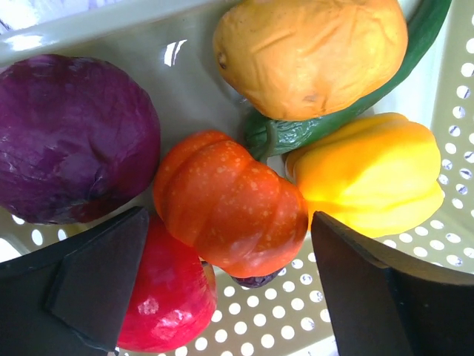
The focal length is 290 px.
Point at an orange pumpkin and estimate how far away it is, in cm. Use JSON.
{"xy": [229, 211], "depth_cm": 12.0}
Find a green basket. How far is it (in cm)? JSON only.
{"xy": [281, 326], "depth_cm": 20.6}
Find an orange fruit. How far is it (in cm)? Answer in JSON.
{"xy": [311, 52], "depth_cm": 11.0}
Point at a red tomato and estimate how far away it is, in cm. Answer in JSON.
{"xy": [167, 297], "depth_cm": 14.1}
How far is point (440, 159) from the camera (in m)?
0.15
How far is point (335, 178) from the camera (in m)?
0.15
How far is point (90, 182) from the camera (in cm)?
11.2
